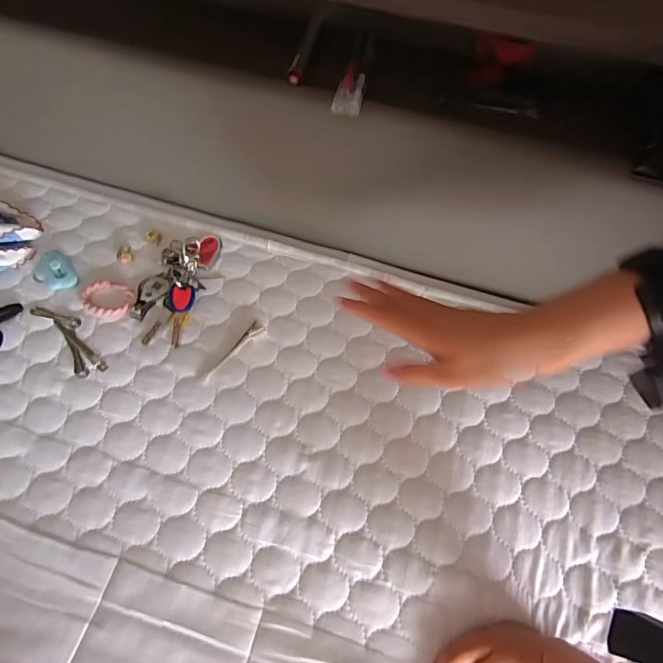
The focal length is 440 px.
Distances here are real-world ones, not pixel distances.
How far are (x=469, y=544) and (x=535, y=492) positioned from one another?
0.08 m

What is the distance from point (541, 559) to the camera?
0.39 meters

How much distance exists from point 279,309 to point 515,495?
0.983ft

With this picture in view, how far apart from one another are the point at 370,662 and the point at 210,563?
0.15m

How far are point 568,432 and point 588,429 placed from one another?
2.1 cm

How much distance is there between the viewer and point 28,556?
380mm

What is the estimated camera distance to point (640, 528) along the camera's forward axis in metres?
0.39

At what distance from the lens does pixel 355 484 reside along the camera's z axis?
41.1cm

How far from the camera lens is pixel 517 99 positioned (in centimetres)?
40.0

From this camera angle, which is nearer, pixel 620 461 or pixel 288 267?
pixel 620 461

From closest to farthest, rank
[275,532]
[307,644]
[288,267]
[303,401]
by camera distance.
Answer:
[307,644], [275,532], [303,401], [288,267]

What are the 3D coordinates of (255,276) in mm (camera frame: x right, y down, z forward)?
(-88, -63, 513)

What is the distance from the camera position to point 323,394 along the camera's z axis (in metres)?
0.45

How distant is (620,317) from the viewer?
10.65 inches

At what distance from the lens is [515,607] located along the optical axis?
0.38 meters

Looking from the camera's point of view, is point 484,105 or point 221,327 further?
point 221,327

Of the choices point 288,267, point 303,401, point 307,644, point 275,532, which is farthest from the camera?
point 288,267

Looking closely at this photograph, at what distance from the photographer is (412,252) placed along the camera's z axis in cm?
49.9

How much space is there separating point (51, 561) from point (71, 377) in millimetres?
169

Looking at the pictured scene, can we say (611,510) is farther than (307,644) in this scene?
Yes

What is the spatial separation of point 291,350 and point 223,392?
8.2cm

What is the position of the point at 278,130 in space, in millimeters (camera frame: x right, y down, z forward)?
(-50, -191, 422)

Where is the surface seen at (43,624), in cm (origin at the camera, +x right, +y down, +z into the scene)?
(-23.3, 23.7, 35.9)
